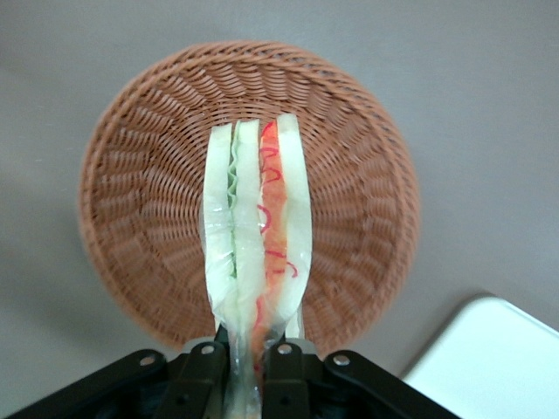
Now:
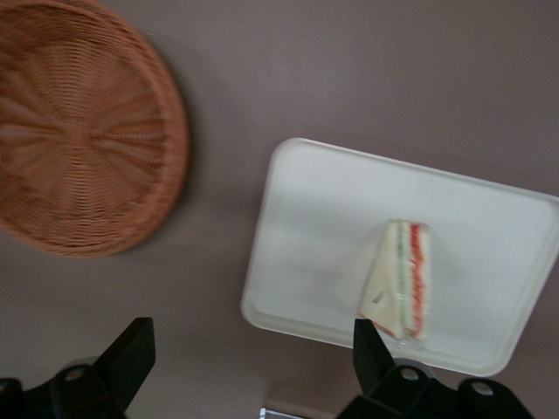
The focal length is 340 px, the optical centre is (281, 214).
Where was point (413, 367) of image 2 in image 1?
on the gripper
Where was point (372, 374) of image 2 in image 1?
on the gripper
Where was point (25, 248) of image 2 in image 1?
[117, 306]
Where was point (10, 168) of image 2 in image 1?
[143, 221]
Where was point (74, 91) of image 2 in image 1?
hidden
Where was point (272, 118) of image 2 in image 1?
[478, 264]
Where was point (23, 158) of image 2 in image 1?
[164, 214]
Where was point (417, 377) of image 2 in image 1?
on the gripper
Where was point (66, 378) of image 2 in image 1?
on the gripper
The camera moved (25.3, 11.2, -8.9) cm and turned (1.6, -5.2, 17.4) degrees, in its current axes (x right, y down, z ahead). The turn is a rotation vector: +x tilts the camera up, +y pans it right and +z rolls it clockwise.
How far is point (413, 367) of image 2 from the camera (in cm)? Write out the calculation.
Same point in image 1: it moves with the camera, so can't triangulate
Depth by eye ≈ 10.5 cm
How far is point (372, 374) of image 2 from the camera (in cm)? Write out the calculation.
Same point in image 1: it moves with the camera, so can't triangulate
Depth by eye ≈ 11.6 cm
